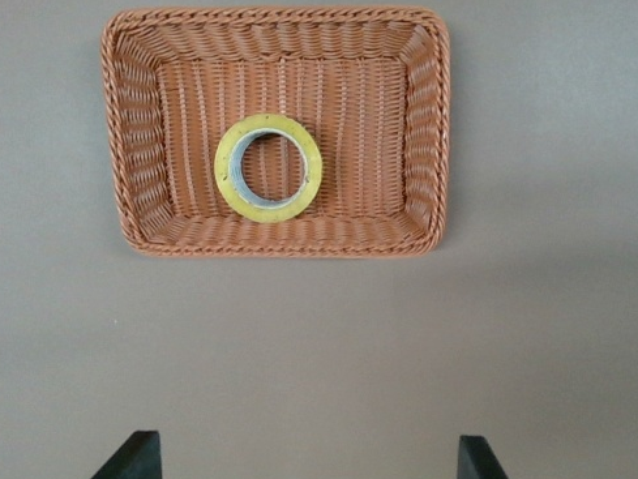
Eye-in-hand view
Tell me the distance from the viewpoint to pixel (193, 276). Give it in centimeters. Approx. 61.8 cm
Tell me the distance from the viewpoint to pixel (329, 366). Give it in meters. Approx. 0.627 m
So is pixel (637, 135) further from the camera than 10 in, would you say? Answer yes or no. Yes
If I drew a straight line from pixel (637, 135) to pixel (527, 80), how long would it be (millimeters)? Approx. 142 mm
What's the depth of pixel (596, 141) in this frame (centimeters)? Approx. 56.4 cm
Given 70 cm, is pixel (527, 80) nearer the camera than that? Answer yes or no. Yes
